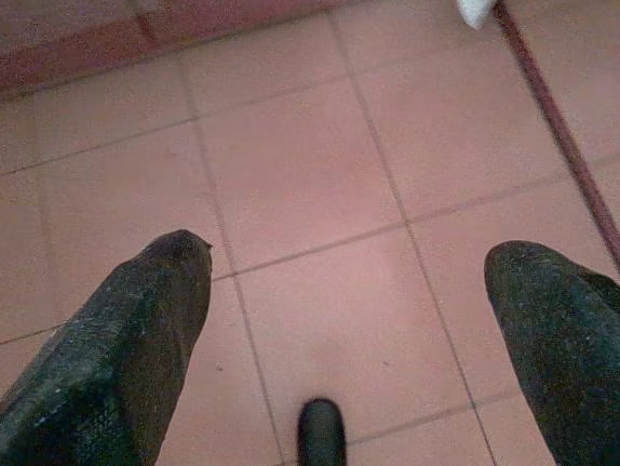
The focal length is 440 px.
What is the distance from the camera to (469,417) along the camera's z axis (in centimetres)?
64.0

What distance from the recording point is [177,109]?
80.1cm

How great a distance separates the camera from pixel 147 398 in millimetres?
66

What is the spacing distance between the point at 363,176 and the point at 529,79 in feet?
1.223

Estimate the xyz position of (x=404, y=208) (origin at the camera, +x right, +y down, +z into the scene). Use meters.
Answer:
(0.160, -0.043, 0.732)

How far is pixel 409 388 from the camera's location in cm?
65.4

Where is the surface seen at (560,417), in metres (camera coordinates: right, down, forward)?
(0.042, 0.031, 0.072)

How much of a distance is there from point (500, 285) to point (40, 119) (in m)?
0.942

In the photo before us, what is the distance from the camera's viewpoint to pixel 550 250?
87mm

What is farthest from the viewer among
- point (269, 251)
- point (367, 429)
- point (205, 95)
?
point (205, 95)

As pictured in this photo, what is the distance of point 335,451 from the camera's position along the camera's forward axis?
61.5 cm

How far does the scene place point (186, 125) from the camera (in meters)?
0.790

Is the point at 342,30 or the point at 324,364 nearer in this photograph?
the point at 324,364

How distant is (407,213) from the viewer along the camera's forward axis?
729 millimetres

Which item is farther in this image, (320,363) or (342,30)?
(342,30)

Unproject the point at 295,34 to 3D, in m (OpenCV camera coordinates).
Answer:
(-0.029, -0.389, 0.836)

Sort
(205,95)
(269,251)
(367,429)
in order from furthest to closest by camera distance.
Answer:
(205,95) > (269,251) > (367,429)

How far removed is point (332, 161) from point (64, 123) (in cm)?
51.6

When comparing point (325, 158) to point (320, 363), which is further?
point (325, 158)

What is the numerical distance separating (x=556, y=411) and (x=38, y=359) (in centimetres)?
8.3

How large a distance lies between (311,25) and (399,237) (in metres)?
0.456

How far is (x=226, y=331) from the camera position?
68.9cm
